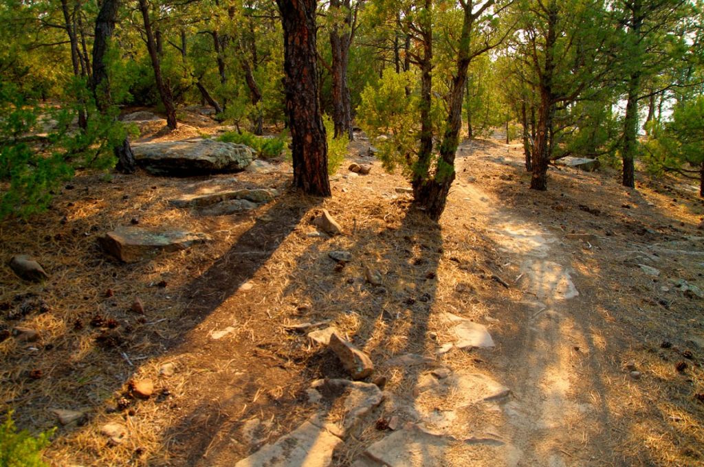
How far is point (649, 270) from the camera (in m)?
6.434
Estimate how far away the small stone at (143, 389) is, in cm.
294.9
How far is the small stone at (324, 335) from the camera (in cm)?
374.8
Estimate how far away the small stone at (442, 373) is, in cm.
361.1
